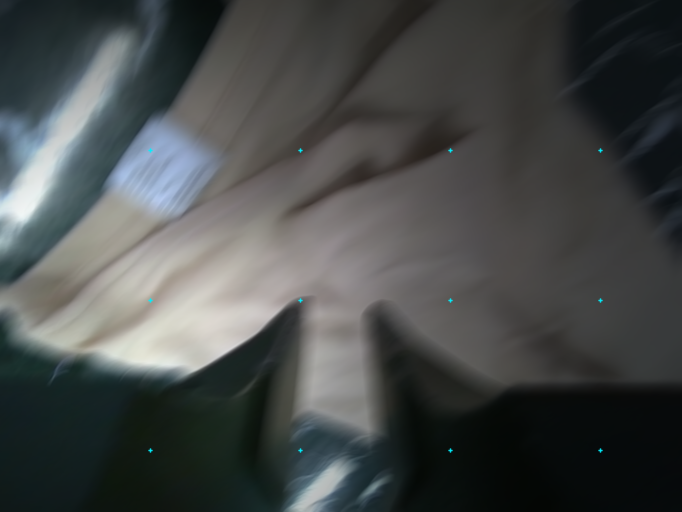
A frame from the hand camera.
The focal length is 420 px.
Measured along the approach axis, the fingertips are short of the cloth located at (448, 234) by 5.9 centimetres.
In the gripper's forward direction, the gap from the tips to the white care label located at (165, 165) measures 4.5 centimetres.
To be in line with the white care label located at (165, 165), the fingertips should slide 6.5 centimetres left.
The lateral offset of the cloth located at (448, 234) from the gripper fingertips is 5.3 centimetres right.
